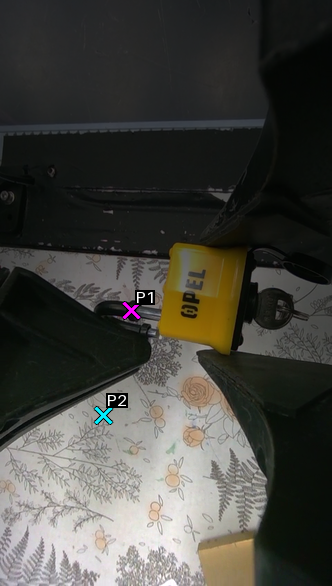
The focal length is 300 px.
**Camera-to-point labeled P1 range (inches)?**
5.8 inches

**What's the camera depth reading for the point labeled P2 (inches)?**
11.1 inches

